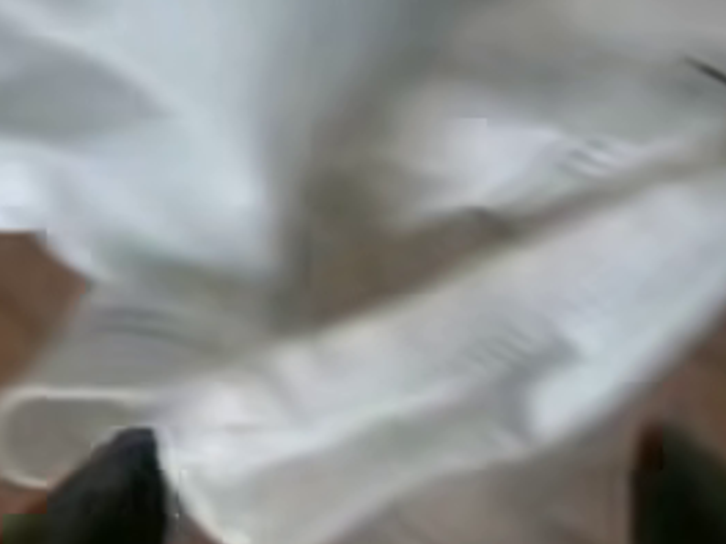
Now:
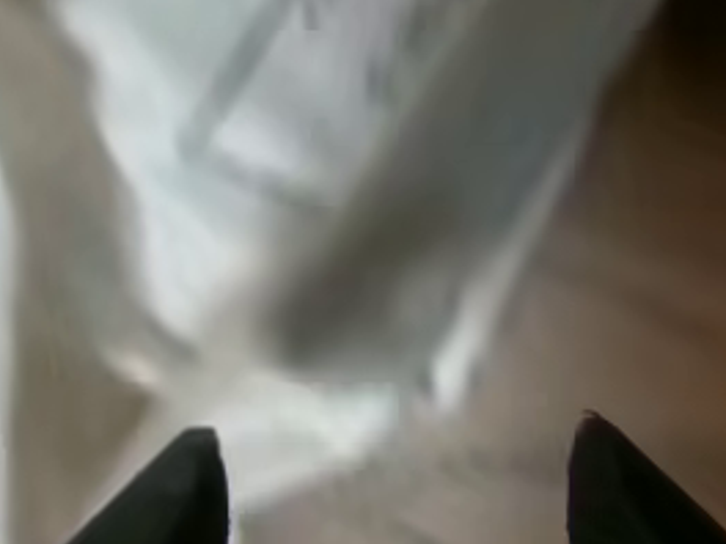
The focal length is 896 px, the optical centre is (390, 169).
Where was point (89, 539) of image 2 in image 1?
on the gripper
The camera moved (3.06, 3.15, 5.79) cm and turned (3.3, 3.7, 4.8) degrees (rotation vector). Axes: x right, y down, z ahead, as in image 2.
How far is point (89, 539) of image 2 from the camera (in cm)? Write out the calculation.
Same point in image 1: it moves with the camera, so can't triangulate
Depth ≈ 6.9 cm
